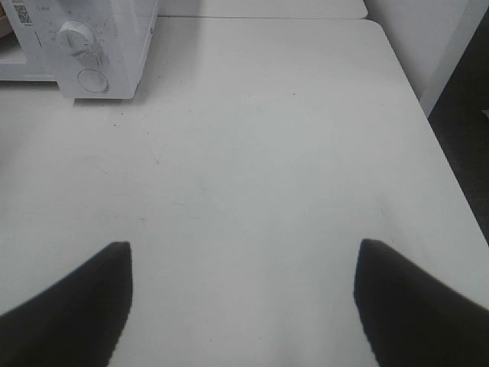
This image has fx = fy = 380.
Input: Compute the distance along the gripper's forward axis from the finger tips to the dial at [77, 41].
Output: The dial at [77, 41] is 0.353 meters ahead.
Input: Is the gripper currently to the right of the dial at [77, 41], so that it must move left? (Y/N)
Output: Y
